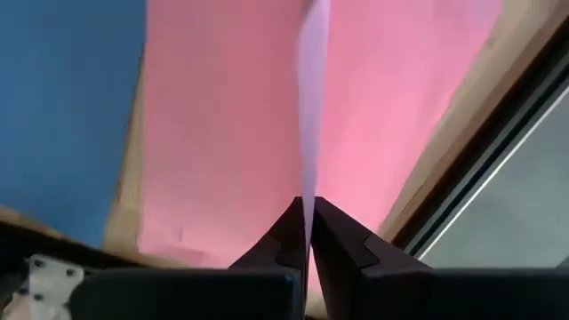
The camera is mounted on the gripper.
Which is closest to the camera between the spot at column 116, row 303 and the spot at column 153, row 161? Tell me briefly.
The spot at column 116, row 303, it seems.
please estimate depth for the spot at column 548, row 52
Tell me briefly.
Estimated at 210mm.
Of the two, the spot at column 393, row 157 and the spot at column 101, row 241, which one is farther back? Tell me briefly.
The spot at column 101, row 241 is more distant.
